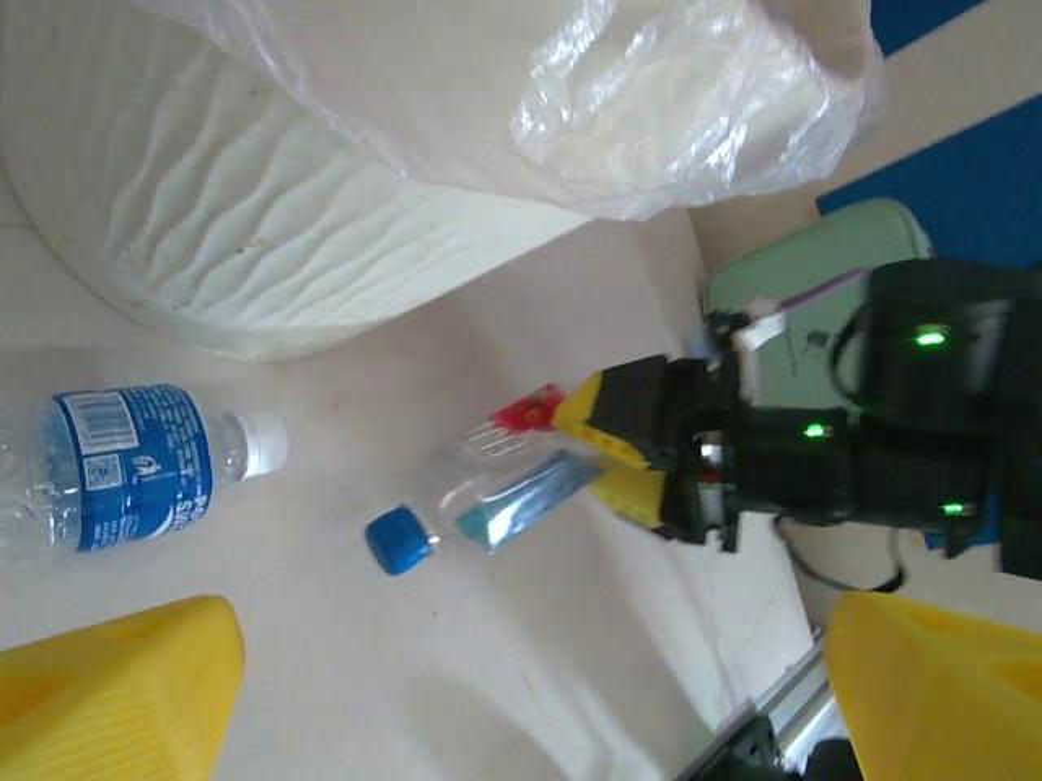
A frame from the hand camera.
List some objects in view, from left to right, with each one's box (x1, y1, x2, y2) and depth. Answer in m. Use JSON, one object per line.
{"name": "white trash bin", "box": [0, 0, 589, 361], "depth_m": 0.216}
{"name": "clear plastic bag", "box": [135, 0, 884, 218], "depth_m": 0.141}
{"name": "green case", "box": [703, 199, 933, 407], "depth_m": 0.615}

